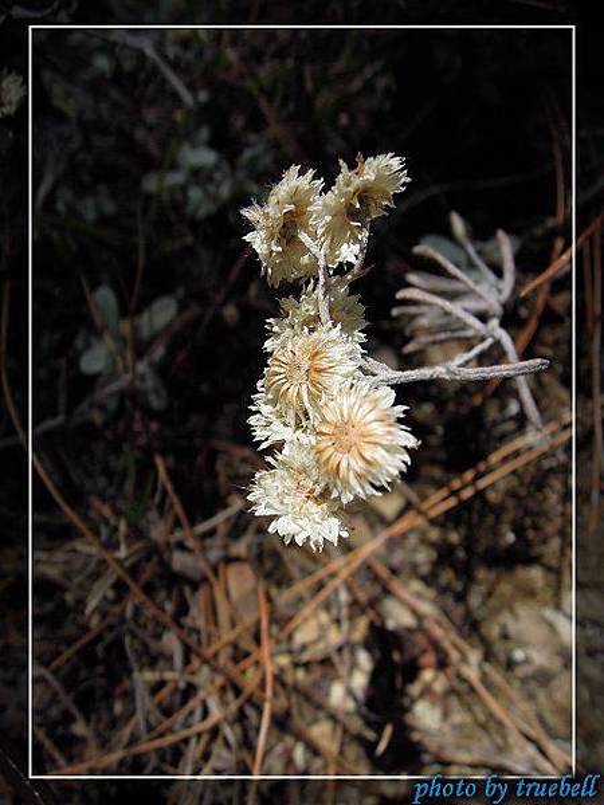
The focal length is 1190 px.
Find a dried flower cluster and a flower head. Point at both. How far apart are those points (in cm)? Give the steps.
Dried flower cluster: at (321, 356), depth: about 10.7 cm
Flower head: at (285, 227), depth: about 10.9 cm
Difference across the image: about 1.2 cm
Depth difference = 10.9 - 10.7 = 0.2 cm
Distance = sqrt(difference across the image^2 + depth difference^2) = sqrt(1.2^2 + 0.2^2) = 1.2 cm
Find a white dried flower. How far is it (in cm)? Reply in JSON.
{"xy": [361, 440], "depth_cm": 10.3}
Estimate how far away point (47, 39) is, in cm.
16.4
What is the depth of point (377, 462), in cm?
10.3
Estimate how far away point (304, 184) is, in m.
0.107
